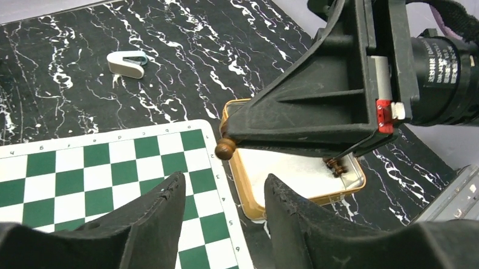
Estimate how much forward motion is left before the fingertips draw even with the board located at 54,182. 11.1 cm from the fingertips.
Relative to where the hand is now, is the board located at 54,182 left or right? I'm going with left.
